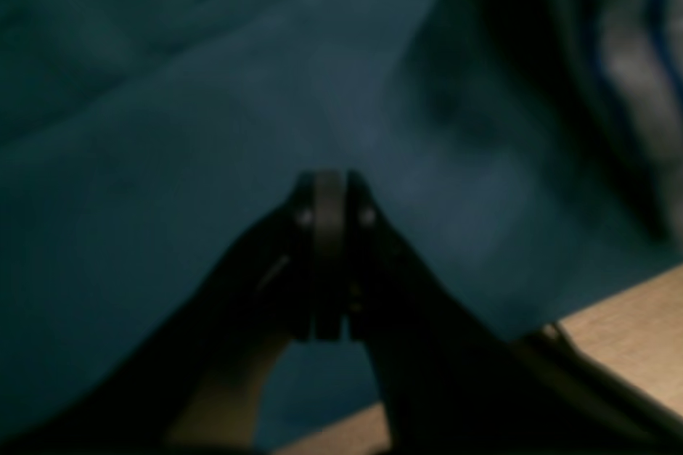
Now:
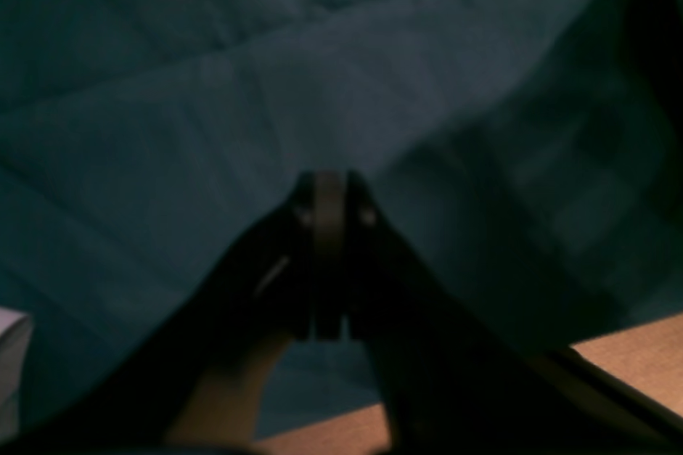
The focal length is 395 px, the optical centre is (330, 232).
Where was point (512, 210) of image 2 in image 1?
[402, 224]
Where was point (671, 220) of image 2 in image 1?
[575, 206]
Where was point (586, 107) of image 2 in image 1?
[462, 102]
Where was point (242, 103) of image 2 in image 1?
[105, 161]
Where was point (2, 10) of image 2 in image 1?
out of view
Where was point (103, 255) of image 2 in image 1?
[3, 336]
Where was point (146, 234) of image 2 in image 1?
[40, 310]
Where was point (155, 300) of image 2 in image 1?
[63, 372]
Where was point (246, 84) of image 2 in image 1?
[104, 141]
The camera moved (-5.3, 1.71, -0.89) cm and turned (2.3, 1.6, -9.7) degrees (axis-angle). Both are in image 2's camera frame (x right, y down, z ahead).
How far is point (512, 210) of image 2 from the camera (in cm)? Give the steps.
Match in image 1: (402, 224)
Lens distortion: small
Without the rotation = (402, 224) rotated by (-2.3, -1.6, 9.7) degrees = (390, 251)
Disparity in x = 390 - 512 = -122 px
Pixels from centre = 390 - 330 = 60 px
Depth = (focal length * move right - pixels from centre * move ahead) / disparity = (395 * (-5.3) - 60 * (-0.89)) / (-122) = (-2093.5 - (-53.4)) / (-122) = -2040.1 / (-122) = 16.7 cm
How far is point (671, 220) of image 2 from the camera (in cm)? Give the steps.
Match in image 1: (575, 206)
Lens distortion: small
Without the rotation = (575, 206) rotated by (-2.3, -1.6, 9.7) degrees = (560, 262)
Disparity in x = 560 - 671 = -111 px
Pixels from centre = 560 - 330 = 230 px
Depth = (focal length * move right - pixels from centre * move ahead) / disparity = (395 * (-5.3) - 230 * (-0.89)) / (-111) = (-2093.5 - (-204.7)) / (-111) = -1888.8 / (-111) = 17.0 cm
